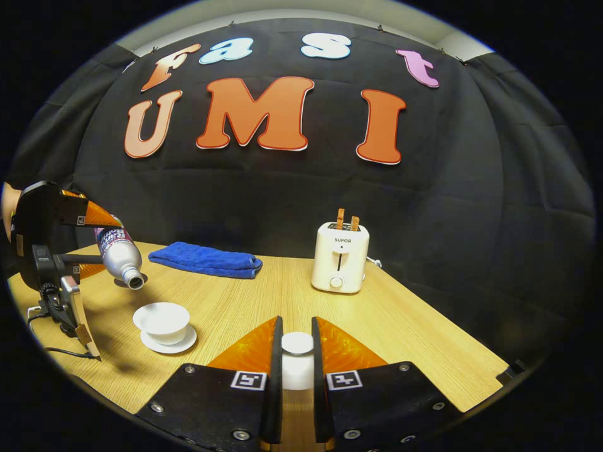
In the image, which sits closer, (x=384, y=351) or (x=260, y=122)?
(x=384, y=351)

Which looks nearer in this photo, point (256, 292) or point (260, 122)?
point (256, 292)

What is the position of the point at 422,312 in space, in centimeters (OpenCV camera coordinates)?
(25.8, 20.4, 32.9)

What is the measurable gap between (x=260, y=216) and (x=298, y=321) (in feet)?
1.371

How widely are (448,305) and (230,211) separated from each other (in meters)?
0.846

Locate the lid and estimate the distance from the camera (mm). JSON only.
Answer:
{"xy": [297, 341], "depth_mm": 111}

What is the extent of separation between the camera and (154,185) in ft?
1.960

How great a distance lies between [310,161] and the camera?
588 millimetres

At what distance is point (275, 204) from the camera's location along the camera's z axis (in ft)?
2.089

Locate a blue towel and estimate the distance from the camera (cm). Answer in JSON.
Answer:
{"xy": [205, 260], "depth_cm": 53.6}

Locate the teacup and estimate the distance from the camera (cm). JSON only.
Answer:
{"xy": [162, 318], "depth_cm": 19.9}

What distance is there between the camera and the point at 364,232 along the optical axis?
0.439 m

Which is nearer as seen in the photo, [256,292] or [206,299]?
[206,299]

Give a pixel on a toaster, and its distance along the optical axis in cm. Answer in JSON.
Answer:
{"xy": [338, 258], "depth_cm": 43.7}

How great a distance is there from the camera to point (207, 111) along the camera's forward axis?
1.738ft

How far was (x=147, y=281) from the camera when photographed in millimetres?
378

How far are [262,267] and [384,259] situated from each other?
435 millimetres

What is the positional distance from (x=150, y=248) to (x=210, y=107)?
637 millimetres

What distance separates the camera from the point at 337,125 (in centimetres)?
54.1

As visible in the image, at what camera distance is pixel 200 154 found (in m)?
0.581

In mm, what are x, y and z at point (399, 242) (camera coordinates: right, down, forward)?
(350, 62, 651)
